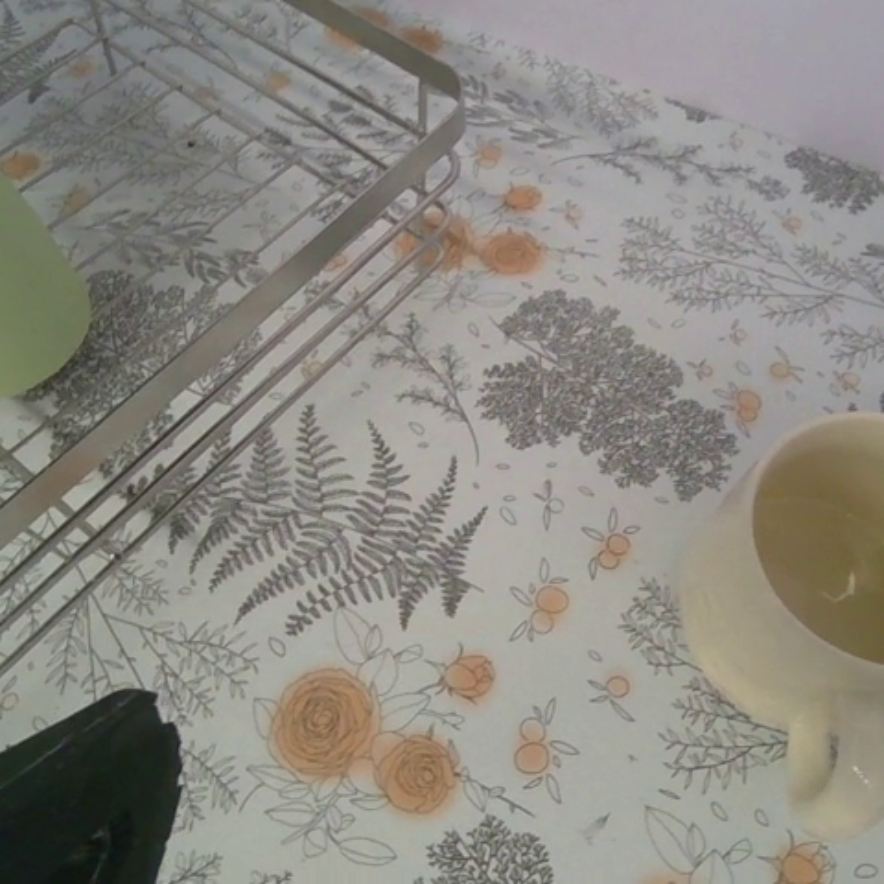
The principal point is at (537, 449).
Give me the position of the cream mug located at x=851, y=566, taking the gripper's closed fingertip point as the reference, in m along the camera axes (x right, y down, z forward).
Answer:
(0.128, 0.014, 0.231)
